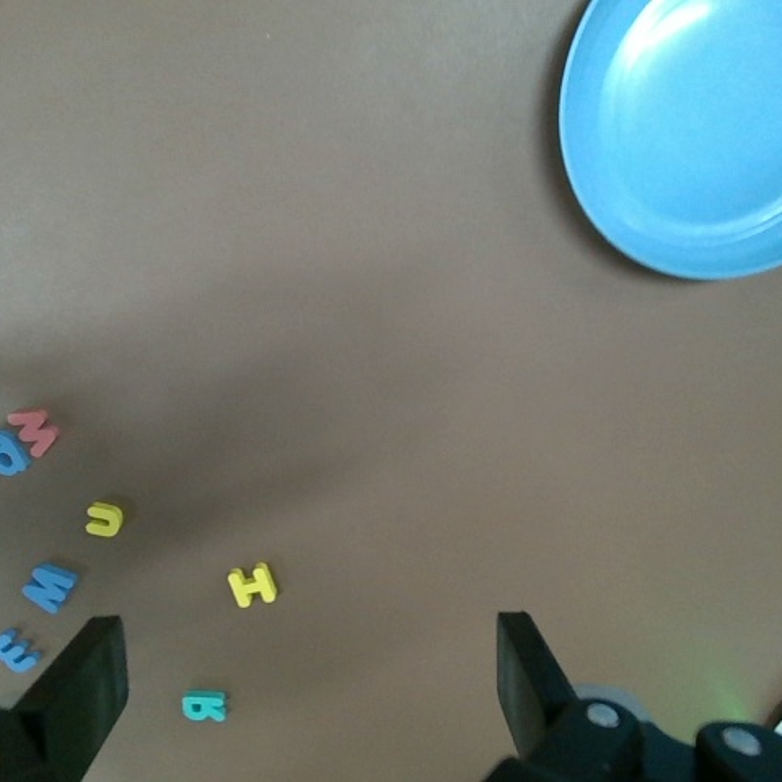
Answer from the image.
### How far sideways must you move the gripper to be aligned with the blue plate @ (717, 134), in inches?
right by 8.8

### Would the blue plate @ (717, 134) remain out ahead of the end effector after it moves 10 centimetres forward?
Yes.

